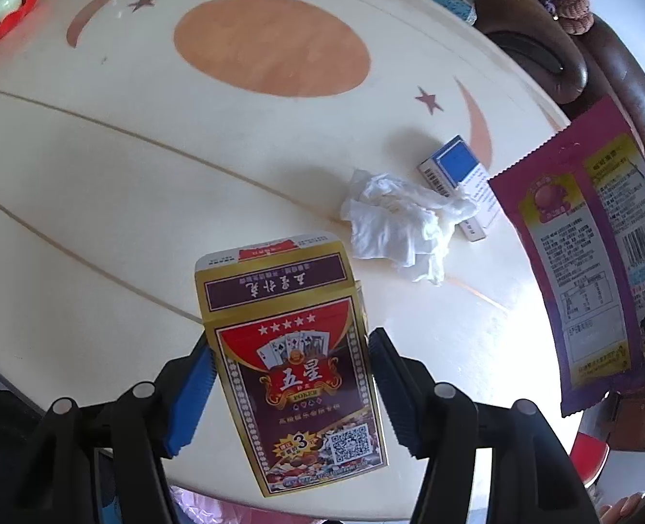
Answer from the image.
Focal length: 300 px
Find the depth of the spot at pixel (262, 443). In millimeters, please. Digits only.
101
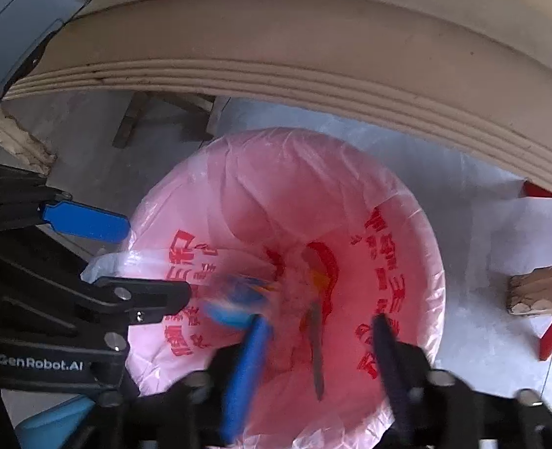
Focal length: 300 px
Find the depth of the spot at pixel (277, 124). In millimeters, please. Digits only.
576
